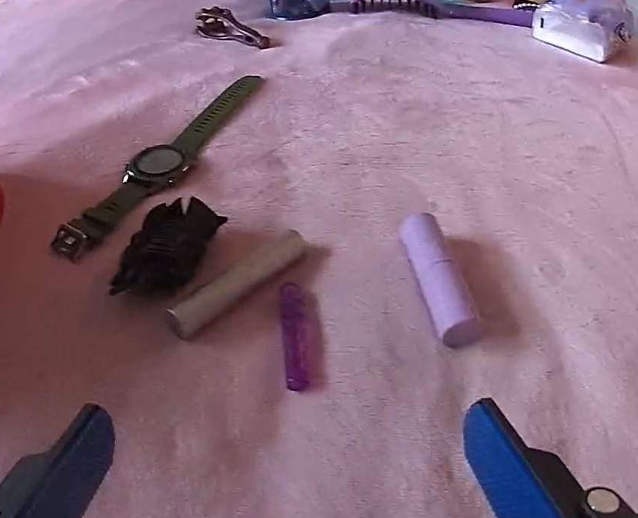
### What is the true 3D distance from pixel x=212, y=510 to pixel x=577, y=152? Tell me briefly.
Around 0.341 meters.

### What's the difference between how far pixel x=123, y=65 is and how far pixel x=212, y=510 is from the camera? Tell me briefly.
Just about 0.289 meters.

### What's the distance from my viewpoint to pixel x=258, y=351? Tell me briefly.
That's 0.211 meters.

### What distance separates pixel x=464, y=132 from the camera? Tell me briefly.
It's about 0.337 meters away.

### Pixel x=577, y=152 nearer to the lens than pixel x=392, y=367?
No.

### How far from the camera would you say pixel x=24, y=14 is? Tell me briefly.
Maybe 0.766 meters.

